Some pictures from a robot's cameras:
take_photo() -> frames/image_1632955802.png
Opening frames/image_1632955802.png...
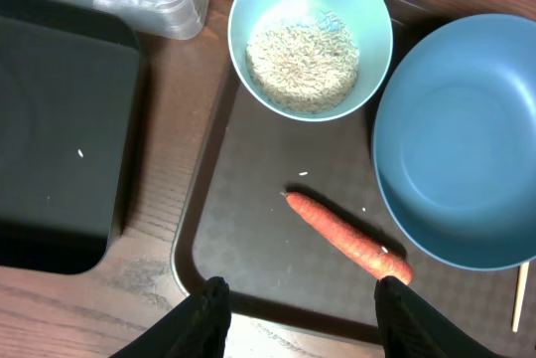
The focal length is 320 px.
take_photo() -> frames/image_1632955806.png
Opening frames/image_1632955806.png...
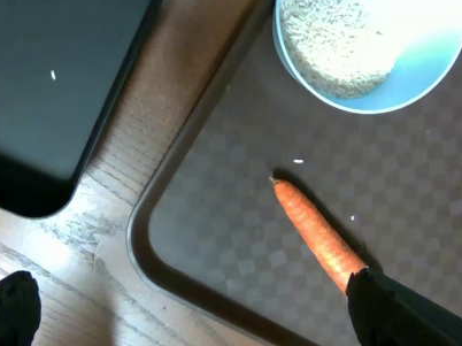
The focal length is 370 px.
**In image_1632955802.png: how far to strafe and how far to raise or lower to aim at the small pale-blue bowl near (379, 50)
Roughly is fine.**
That's 6 centimetres to the right and 5 centimetres up.

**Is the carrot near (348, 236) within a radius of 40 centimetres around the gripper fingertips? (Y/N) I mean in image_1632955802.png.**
Y

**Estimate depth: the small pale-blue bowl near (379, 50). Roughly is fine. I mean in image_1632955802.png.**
25 centimetres or so.

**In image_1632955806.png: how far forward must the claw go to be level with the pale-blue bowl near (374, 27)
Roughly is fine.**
Something like 20 centimetres.

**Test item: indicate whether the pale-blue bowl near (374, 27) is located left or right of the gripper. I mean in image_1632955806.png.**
Right, no doubt.

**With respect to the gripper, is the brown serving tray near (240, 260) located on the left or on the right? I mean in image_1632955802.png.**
Should be left.

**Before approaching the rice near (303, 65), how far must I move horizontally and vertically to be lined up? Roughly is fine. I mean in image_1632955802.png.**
The offset is 0 centimetres to the right and 4 centimetres up.

